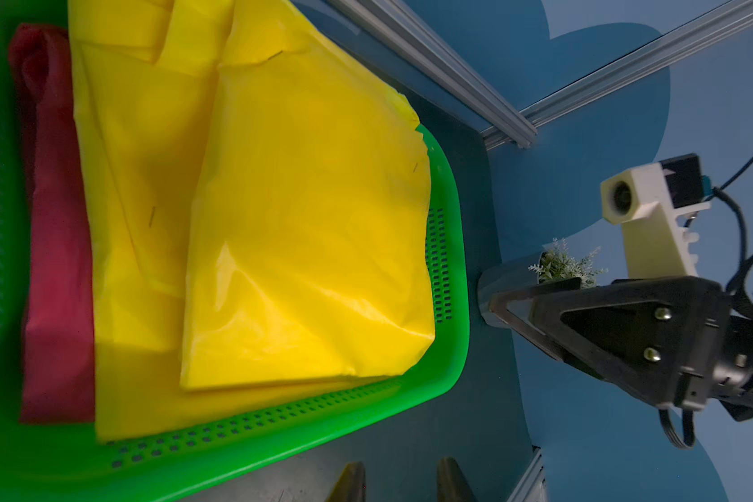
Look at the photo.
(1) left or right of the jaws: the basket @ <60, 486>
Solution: It's left for the basket @ <60, 486>.
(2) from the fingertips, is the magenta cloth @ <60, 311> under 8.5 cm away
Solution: no
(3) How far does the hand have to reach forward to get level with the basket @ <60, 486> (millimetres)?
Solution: Roughly 14 mm ahead of the tips.
